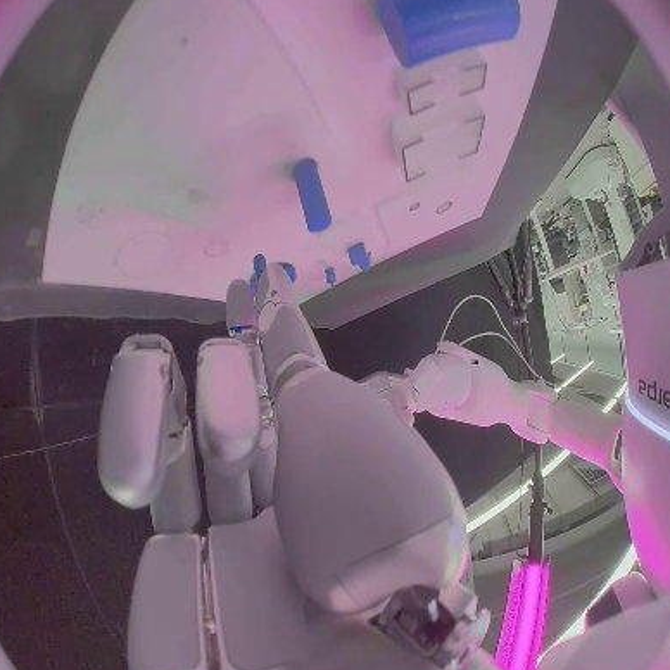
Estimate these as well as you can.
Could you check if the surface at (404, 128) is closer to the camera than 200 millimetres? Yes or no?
yes
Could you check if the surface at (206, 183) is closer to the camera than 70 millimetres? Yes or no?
no
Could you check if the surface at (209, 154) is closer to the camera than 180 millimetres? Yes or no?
yes
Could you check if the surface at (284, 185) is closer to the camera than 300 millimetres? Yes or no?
yes
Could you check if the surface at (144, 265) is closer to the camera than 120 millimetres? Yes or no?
no
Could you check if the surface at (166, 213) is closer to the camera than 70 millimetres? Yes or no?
no
